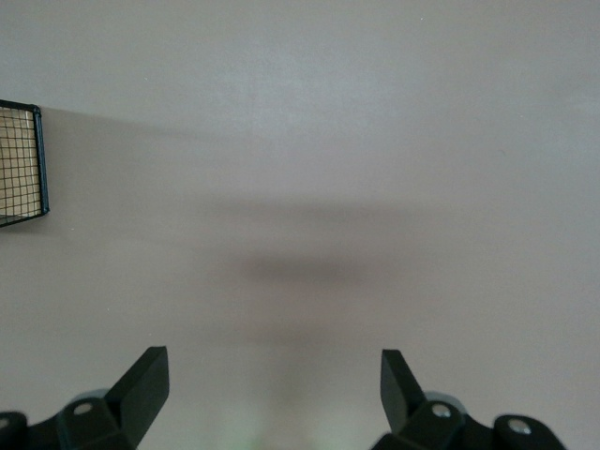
The point at column 481, row 129 or the point at column 507, row 353, which one's closer?
The point at column 481, row 129.
How far is the point at column 62, row 361 from me, looking through this camera (mm)?
607 mm.
i need the depth for the point at column 137, row 239
Use mm.
558 mm.
